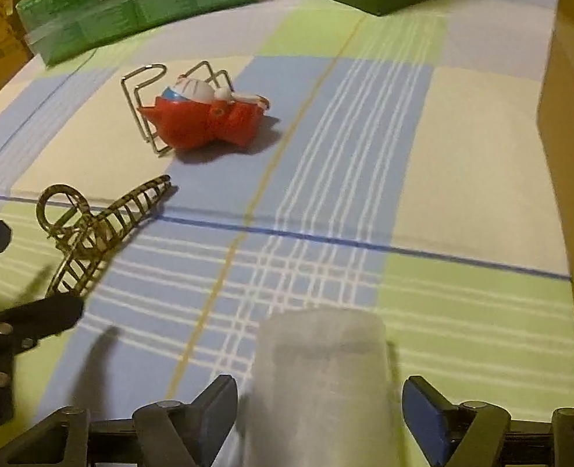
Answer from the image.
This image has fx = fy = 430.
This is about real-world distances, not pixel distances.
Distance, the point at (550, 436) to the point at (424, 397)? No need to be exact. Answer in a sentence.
The distance of the point at (550, 436) from the point at (424, 397) is about 4 cm.
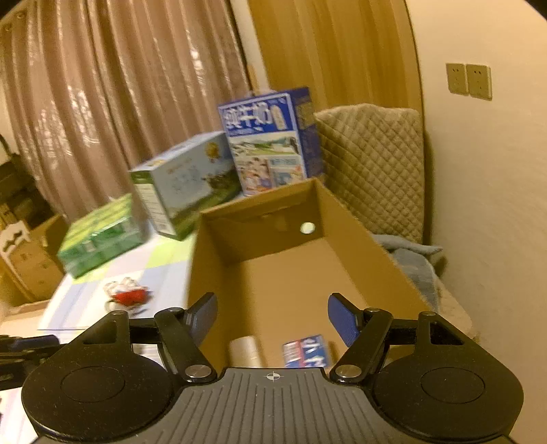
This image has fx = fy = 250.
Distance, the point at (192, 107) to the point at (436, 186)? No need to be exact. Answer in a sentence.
The distance of the point at (192, 107) from the point at (436, 186) is about 134 cm.
